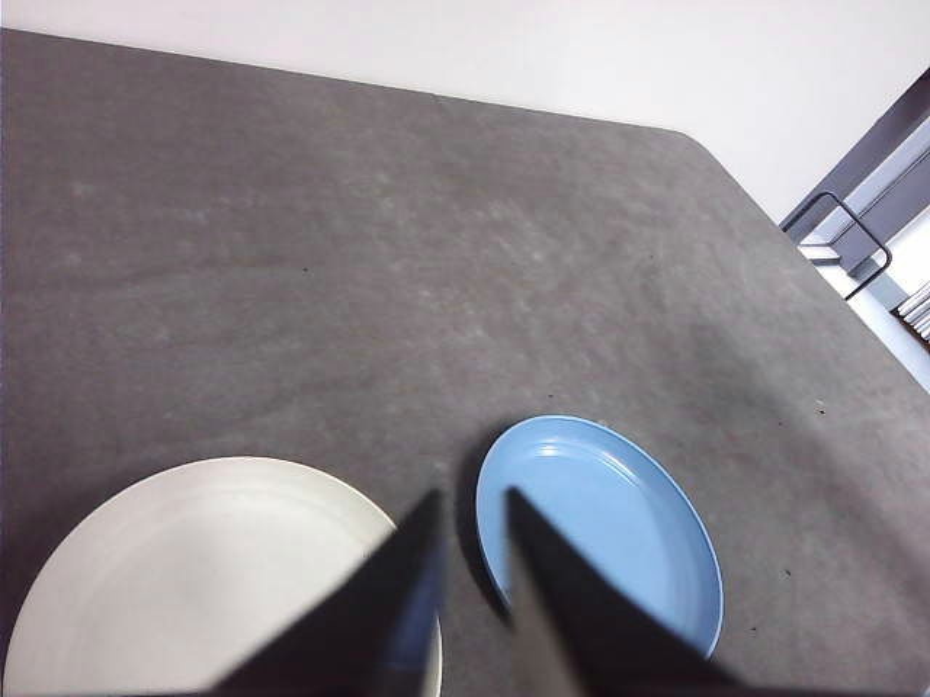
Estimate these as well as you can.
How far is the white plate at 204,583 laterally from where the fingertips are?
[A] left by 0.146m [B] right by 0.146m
A
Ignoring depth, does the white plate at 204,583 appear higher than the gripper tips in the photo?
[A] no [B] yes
A
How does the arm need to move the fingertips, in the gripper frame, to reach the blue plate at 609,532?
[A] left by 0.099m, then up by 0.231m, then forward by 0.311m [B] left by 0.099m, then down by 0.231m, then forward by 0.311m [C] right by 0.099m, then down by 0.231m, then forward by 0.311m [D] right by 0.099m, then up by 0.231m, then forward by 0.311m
C
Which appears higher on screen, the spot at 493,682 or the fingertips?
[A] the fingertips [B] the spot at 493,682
A
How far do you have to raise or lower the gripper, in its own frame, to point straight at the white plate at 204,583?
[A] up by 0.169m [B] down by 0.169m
B
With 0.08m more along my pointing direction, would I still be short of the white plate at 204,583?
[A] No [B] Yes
B
